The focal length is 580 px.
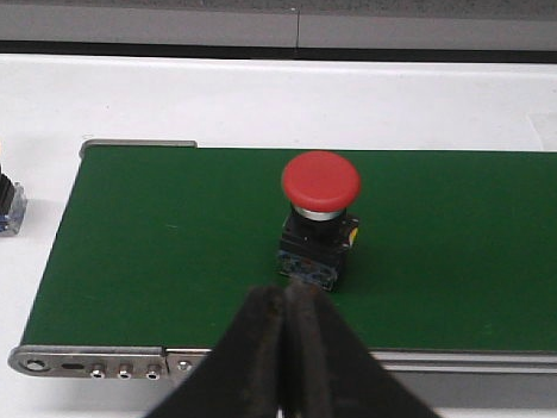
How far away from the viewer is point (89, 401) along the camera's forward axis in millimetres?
359

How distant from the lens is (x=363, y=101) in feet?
1.776

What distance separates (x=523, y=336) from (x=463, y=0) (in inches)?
13.18

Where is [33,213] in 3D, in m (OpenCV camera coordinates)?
(-0.187, 0.003, 0.451)

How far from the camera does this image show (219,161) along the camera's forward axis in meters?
0.394

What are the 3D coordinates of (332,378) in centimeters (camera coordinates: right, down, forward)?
(0.7, 2.3, 7.9)

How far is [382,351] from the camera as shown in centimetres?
30.6

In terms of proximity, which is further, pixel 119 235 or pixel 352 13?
pixel 352 13

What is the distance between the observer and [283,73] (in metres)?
0.567

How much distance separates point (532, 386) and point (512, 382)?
12mm

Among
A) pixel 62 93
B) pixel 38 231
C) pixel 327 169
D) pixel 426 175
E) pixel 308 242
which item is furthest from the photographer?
pixel 62 93

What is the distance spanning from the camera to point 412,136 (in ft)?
1.679

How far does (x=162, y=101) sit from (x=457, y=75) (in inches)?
11.25

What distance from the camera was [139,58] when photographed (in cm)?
57.8

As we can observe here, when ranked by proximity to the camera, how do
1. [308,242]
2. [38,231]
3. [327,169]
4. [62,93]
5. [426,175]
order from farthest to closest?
1. [62,93]
2. [38,231]
3. [426,175]
4. [308,242]
5. [327,169]

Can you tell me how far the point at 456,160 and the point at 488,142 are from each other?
5.16 inches

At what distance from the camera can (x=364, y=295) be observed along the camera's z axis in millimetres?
326

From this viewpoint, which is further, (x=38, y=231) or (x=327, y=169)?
(x=38, y=231)

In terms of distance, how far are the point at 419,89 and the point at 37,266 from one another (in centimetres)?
36.8

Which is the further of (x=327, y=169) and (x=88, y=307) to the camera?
(x=88, y=307)

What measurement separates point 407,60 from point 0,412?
0.462 meters

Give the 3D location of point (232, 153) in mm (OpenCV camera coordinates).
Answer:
(-31, -38, 399)

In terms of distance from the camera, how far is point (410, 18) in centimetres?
54.5
